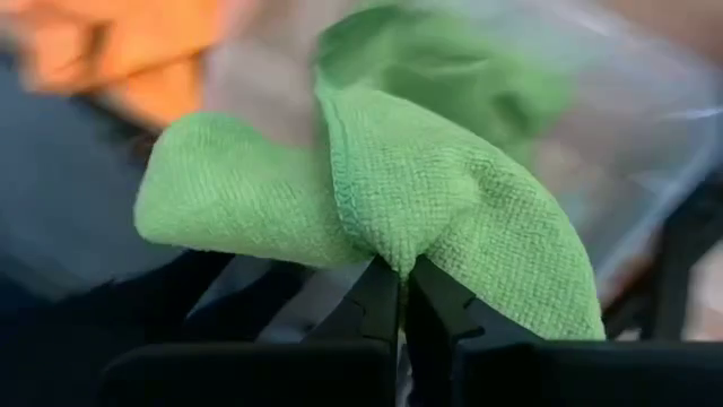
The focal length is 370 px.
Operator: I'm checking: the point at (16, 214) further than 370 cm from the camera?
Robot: no
